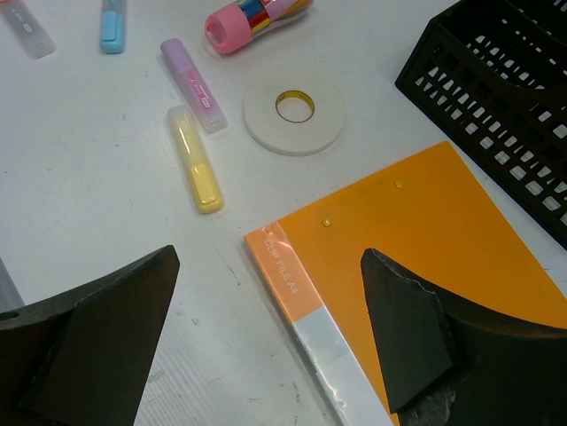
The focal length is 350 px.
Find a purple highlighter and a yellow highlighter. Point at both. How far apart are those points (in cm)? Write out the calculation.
Purple highlighter: at (207, 111), depth ≈ 35.5 cm
Yellow highlighter: at (207, 195), depth ≈ 31.8 cm
Difference in the image plane ≈ 8.9 cm
Depth difference = 35.5 - 31.8 = 3.7 cm
Total distance = sqrt(difference in the image plane^2 + depth difference^2) = sqrt(8.9^2 + 3.7^2) = 9.6 cm
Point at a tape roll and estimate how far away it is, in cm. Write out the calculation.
Pixel: (284, 137)
Opposite edges: (244, 111), (345, 111)
Size in the image = 345 - 244 = 101 px
True size ≈ 10.9 cm
Distance from the camera = focal length * true size / size in the image = 350 * 10.9 / 101 = 37.8 cm
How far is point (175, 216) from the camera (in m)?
0.324
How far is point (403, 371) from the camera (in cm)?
10.1
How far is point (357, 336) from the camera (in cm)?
28.9
